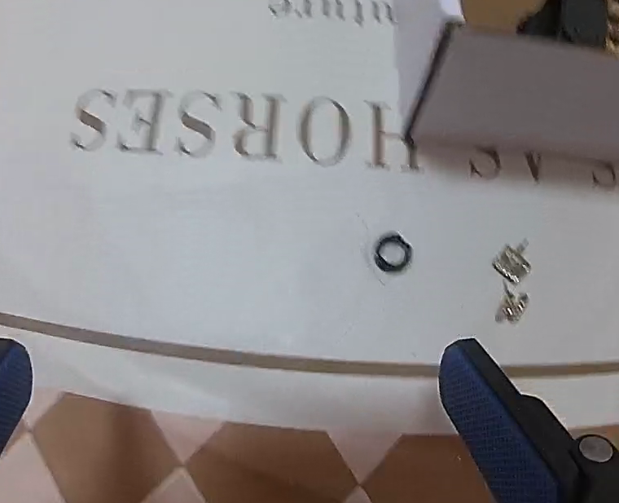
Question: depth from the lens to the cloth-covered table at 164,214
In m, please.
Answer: 0.179 m

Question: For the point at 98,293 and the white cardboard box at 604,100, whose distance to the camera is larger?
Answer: the point at 98,293

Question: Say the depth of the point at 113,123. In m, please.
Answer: 0.188 m

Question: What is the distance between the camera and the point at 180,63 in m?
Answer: 0.196 m

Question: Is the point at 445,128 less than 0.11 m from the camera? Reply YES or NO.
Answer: NO

